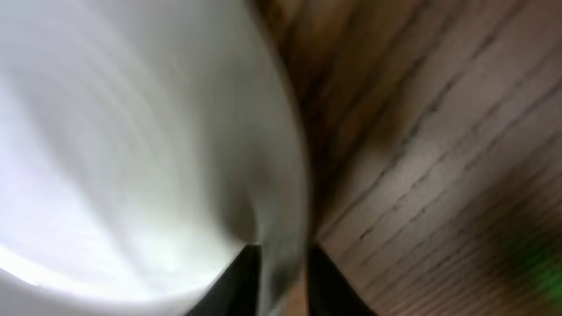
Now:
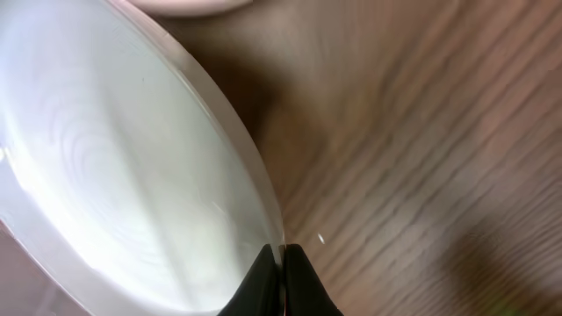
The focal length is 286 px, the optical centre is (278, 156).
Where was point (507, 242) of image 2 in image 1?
out of view
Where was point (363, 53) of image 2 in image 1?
out of view
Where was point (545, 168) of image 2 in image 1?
out of view
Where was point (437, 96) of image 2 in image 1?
out of view
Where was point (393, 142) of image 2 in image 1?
out of view
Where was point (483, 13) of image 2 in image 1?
out of view
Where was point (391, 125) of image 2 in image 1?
out of view
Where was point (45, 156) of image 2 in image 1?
out of view
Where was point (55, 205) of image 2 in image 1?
out of view
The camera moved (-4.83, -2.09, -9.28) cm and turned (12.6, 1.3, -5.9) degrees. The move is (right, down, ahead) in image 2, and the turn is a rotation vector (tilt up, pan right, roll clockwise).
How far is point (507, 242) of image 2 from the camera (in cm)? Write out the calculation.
Match in image 1: out of view, so can't triangulate
Estimated depth ≈ 16.3 cm
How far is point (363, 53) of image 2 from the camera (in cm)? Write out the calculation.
Match in image 1: out of view, so can't triangulate
Estimated depth ≈ 15.0 cm
